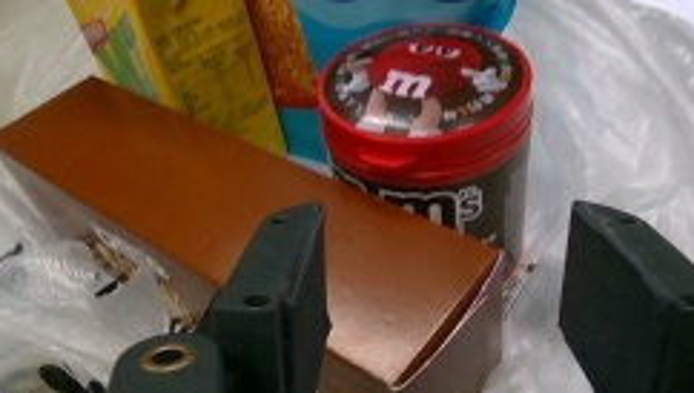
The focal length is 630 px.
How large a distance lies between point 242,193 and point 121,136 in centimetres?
6.0

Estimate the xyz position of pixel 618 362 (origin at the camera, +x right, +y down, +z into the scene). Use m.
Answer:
(0.037, 0.023, 0.082)

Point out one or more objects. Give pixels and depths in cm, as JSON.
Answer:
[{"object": "brown cardboard box", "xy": [219, 190], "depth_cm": 19.2}]

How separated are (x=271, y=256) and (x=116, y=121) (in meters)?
0.16

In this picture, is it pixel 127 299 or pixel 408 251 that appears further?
pixel 127 299

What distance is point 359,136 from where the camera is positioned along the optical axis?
171mm

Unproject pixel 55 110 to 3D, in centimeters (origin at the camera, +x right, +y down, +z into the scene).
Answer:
(-10.7, -3.1, 23.9)

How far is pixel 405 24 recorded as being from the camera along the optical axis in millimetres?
207

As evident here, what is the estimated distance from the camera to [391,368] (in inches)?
5.38

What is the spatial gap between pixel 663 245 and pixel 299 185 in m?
0.12

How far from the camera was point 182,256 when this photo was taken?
0.17m

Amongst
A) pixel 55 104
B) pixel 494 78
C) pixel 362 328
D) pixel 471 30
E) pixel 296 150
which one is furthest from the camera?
pixel 296 150

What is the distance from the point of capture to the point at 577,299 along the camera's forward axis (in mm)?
96

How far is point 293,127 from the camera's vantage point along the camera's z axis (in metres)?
0.27

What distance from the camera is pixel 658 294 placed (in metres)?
0.07

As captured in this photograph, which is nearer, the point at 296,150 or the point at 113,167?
the point at 113,167

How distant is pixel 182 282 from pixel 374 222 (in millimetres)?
58

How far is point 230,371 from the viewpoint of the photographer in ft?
0.24
